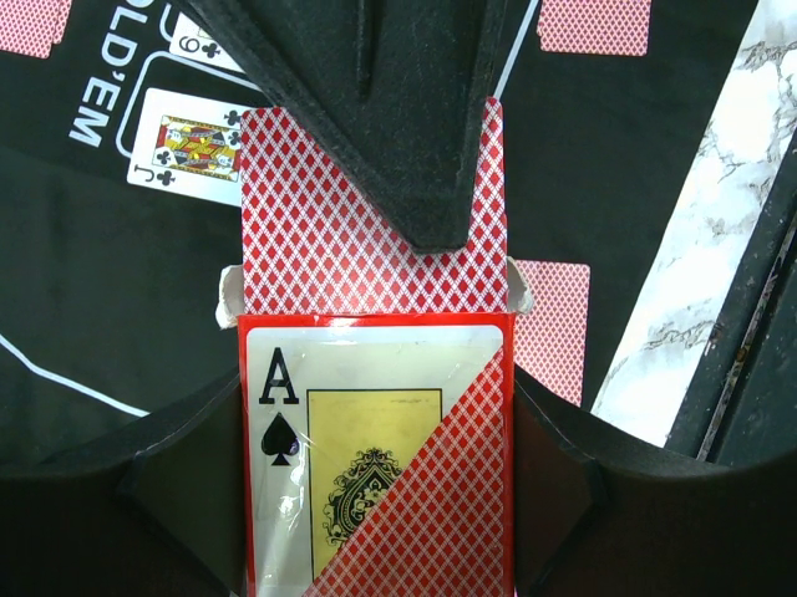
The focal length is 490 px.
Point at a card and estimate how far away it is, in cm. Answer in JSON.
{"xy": [187, 152], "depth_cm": 30.8}
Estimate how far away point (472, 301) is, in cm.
11.2
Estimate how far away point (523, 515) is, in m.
0.103
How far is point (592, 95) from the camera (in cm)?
29.1
